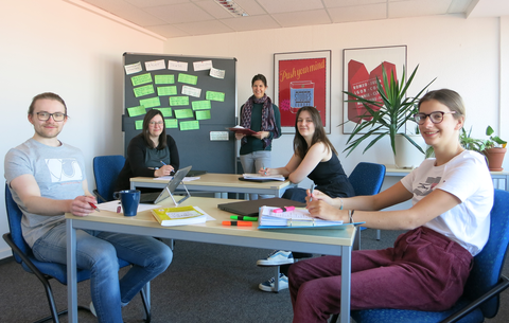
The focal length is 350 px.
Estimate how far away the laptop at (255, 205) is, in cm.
152.4
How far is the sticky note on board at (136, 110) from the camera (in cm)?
402.0
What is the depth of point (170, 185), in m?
1.65
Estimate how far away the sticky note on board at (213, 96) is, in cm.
422.3
